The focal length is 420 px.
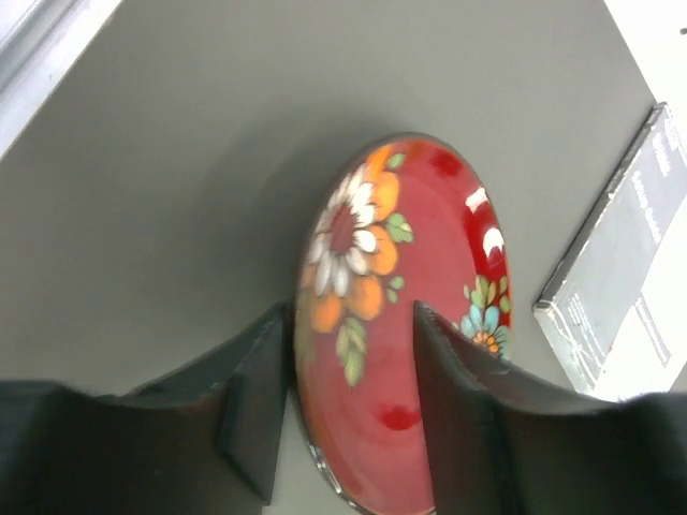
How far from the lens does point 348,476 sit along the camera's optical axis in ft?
0.507

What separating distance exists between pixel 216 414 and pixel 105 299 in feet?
0.295

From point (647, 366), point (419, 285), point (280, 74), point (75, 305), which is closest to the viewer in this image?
point (75, 305)

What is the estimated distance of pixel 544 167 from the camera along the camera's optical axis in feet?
0.906

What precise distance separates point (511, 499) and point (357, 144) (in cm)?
16.0

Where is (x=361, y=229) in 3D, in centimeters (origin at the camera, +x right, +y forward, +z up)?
(0.5, 16.8, 1.2)

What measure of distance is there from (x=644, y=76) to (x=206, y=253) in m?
0.407

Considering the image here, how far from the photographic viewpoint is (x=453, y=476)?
0.275 ft

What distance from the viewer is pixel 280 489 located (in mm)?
172

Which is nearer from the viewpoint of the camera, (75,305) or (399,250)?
(75,305)

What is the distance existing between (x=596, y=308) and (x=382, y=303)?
207mm

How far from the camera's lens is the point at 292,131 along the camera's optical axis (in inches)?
6.87

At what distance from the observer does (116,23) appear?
0.454 feet

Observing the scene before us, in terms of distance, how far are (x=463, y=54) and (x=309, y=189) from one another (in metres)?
0.128

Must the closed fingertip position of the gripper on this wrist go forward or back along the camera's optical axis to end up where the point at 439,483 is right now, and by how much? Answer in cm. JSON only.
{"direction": "back", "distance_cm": 5.1}

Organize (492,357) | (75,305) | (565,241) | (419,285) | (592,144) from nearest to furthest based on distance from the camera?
1. (492,357)
2. (75,305)
3. (419,285)
4. (565,241)
5. (592,144)

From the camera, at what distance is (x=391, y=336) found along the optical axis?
0.180 metres

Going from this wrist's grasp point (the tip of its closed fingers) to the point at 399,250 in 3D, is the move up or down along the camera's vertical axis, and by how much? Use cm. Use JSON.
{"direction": "up", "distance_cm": 2.2}

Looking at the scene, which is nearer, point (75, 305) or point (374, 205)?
point (75, 305)

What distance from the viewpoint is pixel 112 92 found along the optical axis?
138 millimetres

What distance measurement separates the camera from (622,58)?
0.336 m

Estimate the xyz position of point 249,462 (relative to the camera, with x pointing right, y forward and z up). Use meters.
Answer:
(-0.021, 0.089, -0.044)

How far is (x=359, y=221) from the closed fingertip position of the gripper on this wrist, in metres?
0.038

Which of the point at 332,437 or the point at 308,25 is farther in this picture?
the point at 308,25

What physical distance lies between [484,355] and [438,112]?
6.35 inches

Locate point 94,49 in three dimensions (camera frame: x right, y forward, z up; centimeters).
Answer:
(-8.3, 13.5, 6.8)

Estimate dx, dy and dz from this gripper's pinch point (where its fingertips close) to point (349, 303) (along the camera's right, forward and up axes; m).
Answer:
(-0.001, 0.015, 0.002)
